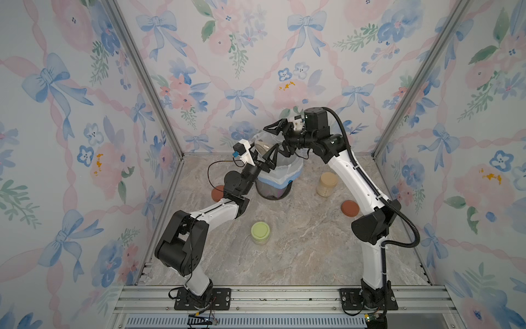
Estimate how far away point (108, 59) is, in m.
0.702
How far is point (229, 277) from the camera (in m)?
0.809
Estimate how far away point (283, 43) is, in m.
0.821
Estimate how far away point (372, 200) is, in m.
0.523
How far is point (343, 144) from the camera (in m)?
0.584
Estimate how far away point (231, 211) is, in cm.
62.6
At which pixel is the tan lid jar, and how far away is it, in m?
(326, 184), 0.960 m
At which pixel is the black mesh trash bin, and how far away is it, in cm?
(268, 192), 98.0 cm
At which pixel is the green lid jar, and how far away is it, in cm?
(260, 231), 85.8 cm
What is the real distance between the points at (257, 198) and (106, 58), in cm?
79.6
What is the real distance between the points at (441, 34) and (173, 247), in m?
1.155
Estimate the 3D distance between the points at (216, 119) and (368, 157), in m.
0.913
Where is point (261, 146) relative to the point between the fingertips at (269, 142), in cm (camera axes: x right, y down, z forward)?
-2.8, 2.0, -3.4
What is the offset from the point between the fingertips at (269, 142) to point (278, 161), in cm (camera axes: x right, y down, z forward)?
3.0, 7.1, -2.6
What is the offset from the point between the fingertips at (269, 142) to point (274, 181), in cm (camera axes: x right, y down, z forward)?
2.4, 14.4, 10.6
